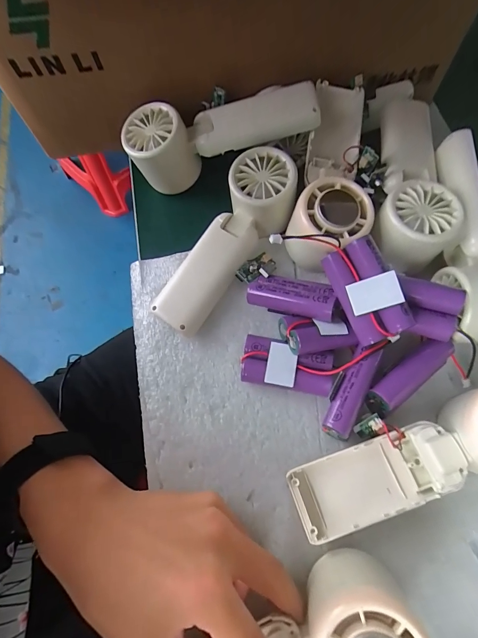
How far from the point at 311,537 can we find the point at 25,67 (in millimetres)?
393

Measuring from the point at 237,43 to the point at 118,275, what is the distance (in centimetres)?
99.6

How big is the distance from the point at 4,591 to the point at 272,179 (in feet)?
1.221

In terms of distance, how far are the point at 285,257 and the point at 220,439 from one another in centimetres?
15.5

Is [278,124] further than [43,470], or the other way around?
[278,124]

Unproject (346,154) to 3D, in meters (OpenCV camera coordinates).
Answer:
(0.090, -0.137, 0.272)

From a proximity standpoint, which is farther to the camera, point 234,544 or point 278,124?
point 278,124

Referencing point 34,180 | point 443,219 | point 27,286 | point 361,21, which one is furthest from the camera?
point 34,180

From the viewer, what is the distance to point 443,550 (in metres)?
0.210

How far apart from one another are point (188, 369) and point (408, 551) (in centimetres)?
18.9

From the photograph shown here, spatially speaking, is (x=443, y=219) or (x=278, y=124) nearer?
(x=443, y=219)

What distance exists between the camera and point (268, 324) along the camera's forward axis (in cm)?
26.3

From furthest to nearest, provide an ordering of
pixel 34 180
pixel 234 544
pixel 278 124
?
pixel 34 180 > pixel 278 124 > pixel 234 544

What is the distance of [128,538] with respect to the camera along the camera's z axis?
16.6 cm

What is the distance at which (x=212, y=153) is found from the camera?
280 mm

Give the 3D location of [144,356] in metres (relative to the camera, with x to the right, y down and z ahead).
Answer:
(-0.075, 0.030, 0.258)

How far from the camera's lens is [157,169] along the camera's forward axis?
0.934 ft

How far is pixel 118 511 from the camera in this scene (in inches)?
7.16

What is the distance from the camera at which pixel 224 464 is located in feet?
0.747

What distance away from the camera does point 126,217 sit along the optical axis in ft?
3.840

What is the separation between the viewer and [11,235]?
1.157 meters

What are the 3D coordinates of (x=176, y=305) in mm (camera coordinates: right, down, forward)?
(-49, -10, 255)

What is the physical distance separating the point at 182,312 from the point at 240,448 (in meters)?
0.110
